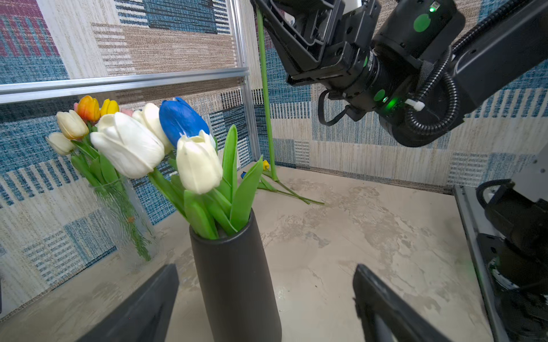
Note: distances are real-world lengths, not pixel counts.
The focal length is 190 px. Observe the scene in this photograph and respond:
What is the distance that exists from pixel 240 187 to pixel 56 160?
52.7 cm

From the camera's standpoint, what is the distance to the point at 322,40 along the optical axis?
18.4 cm

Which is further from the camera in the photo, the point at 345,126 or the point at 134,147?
the point at 345,126

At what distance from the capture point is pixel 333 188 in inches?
24.73

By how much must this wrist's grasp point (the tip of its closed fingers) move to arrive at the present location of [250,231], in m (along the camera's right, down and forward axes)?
(-0.012, 0.013, 0.103)

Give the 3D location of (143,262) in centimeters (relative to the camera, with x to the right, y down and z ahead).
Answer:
(-28.0, 21.3, 44.9)

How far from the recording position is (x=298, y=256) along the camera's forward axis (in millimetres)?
415

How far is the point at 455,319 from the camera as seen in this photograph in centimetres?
28.1

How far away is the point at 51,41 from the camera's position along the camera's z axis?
0.399m

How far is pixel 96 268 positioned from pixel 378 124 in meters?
0.864

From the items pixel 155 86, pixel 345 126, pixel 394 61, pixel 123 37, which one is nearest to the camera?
pixel 394 61

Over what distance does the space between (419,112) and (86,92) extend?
606 millimetres

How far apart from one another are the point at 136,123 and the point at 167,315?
11.2 cm

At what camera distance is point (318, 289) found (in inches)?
13.61

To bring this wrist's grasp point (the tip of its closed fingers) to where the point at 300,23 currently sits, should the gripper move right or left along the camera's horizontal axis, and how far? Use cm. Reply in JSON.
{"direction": "right", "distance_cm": 4.0}

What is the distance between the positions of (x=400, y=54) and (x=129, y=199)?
20.70 inches

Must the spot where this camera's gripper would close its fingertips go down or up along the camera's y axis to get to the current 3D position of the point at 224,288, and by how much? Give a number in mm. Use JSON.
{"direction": "down", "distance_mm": 68}

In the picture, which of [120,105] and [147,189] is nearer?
[120,105]

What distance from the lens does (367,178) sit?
0.702m

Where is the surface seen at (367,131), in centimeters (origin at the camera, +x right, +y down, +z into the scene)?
(34.9, -10.7, 64.3)

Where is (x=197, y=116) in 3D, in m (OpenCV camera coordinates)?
(-0.056, -0.038, 0.161)

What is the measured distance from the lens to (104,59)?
47.3 cm

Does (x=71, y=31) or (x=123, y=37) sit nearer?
(x=71, y=31)

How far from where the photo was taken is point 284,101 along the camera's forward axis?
786mm

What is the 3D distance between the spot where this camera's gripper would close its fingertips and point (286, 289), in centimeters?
31.1

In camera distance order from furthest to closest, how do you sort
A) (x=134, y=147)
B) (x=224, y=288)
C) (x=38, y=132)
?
1. (x=38, y=132)
2. (x=224, y=288)
3. (x=134, y=147)

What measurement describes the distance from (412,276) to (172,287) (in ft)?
1.389
